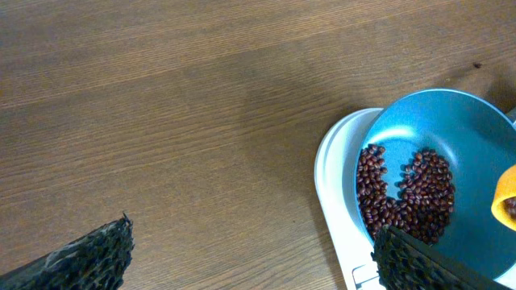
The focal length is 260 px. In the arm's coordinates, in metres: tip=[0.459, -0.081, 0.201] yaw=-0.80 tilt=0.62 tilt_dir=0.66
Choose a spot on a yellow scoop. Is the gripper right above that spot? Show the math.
Yellow scoop: at (501, 194)
Going straight down, the gripper lands at: (243, 203)
Gap right in the image ≈ 0.141 m
Gap up in the image ≈ 0.015 m
Image right, in the arm's axes = (cos(yaw), sin(yaw)) = (cos(-0.80), sin(-0.80)) = (0.697, -0.717)
Image up, in the arm's axes = (-sin(yaw), cos(yaw)) = (0.717, 0.697)
Move = gap right × image right + gap up × image up = 0.141 × (0.697, -0.717) + 0.015 × (0.717, 0.697) = (0.109, -0.091) m
Goal = tip + move = (0.459, -0.081) + (0.109, -0.091) = (0.568, -0.172) m
Length of the move = √(0.109² + (-0.091)²) = 0.142 m
Lined up (within 0.02 m)? 0.142 ≥ 0.02, so no
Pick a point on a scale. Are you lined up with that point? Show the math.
Scale: at (341, 144)
Going straight down, the gripper lands at: (243, 203)
Gap right in the image ≈ 0.103 m
Gap up in the image ≈ 0.064 m
Image right, in the arm's axes = (cos(yaw), sin(yaw)) = (cos(-0.80), sin(-0.80)) = (0.697, -0.717)
Image up, in the arm's axes = (-sin(yaw), cos(yaw)) = (0.717, 0.697)
Move = gap right × image right + gap up × image up = 0.103 × (0.697, -0.717) + 0.064 × (0.717, 0.697) = (0.118, -0.029) m
Goal = tip + move = (0.459, -0.081) + (0.118, -0.029) = (0.577, -0.110) m
Length of the move = √(0.118² + (-0.029)²) = 0.122 m
Lined up (within 0.02 m)? 0.122 ≥ 0.02, so no
